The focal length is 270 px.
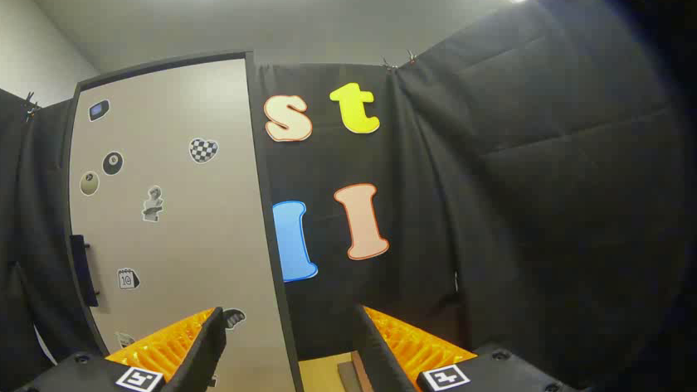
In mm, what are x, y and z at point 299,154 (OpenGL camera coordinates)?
(-181, 180, -984)

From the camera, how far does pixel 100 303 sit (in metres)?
0.266

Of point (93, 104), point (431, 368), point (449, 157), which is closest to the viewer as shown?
point (431, 368)

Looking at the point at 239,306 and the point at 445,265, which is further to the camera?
the point at 445,265

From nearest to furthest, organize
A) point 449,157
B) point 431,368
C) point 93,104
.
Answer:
1. point 431,368
2. point 93,104
3. point 449,157

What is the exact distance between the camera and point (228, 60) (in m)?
0.397

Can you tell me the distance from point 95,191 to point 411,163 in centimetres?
91.9

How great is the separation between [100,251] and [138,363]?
0.399 metres

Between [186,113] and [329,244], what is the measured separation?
762 millimetres

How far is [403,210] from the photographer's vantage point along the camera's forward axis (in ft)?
3.076

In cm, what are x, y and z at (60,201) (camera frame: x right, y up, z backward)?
(-49.1, -0.8, -25.1)

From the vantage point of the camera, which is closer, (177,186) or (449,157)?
(177,186)

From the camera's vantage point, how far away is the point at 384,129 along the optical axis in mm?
1050

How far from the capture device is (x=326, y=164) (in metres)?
0.997

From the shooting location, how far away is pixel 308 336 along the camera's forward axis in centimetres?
101.3

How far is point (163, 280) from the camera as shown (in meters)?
0.319

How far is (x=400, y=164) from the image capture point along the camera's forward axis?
983 mm

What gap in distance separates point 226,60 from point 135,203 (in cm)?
33.9

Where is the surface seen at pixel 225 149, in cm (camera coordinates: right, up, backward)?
(-19.0, 8.5, -37.5)

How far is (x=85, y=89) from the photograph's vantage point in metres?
0.290

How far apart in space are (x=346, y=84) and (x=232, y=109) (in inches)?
31.33

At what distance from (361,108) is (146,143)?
865 mm

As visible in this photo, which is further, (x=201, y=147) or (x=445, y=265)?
(x=445, y=265)
